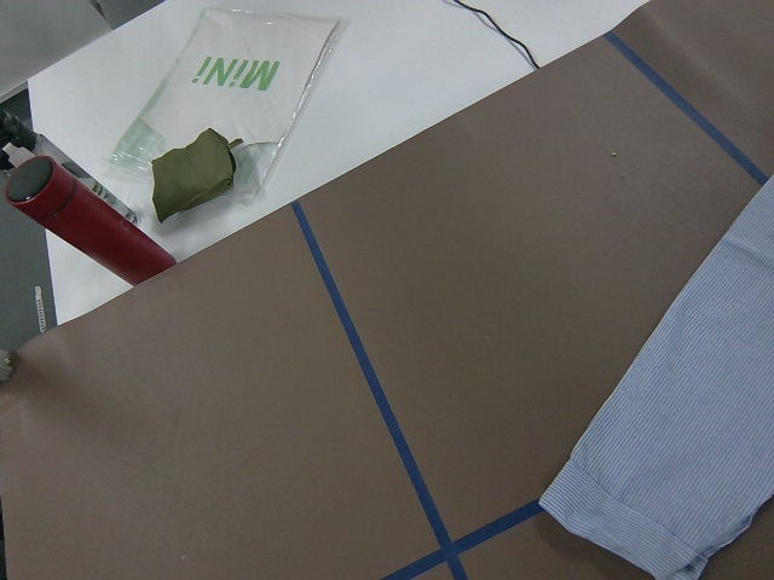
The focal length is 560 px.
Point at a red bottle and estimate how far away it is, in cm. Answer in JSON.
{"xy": [73, 224], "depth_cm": 62.4}
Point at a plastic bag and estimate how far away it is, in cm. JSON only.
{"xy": [231, 90], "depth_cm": 91.0}
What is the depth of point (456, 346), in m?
0.520
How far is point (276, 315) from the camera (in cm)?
58.4
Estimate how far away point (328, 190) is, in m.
0.637
